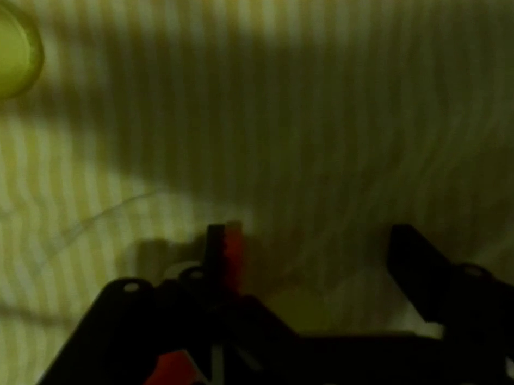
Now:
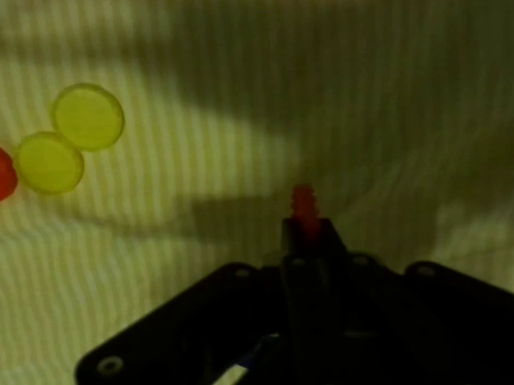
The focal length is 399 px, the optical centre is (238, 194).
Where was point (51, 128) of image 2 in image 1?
out of view
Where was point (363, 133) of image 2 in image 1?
[390, 85]
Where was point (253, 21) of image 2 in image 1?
out of view
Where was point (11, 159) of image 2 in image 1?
out of view
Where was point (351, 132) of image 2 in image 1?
[374, 84]
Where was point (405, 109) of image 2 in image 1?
[448, 53]
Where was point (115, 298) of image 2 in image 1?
[27, 333]
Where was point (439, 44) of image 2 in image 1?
out of view
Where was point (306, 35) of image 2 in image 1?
out of view
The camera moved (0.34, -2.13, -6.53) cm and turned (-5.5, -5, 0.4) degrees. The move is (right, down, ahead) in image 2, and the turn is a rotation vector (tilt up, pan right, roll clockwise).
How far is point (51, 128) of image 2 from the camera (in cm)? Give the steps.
In image 1: out of view, so can't triangulate
Depth by eye ≈ 19.2 cm
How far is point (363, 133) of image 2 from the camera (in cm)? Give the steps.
In image 1: (390, 85)
Lens distortion: small
With the camera's turn undone = (390, 85) rotated by (5.5, 5, -0.4) degrees = (436, 36)
Parallax in y = 36 − 133 = -97 px
Pixels from centre = 36 − 194 = -158 px
Depth = (focal length × move down − pixels from centre × move ahead) ÷ parallax = (399 × (-2.13) − (-158) × (-6.53)) ÷ (-97) = (-849.87 − 1031.74) ÷ (-97) = -1881.61 ÷ (-97) = 19.4 cm
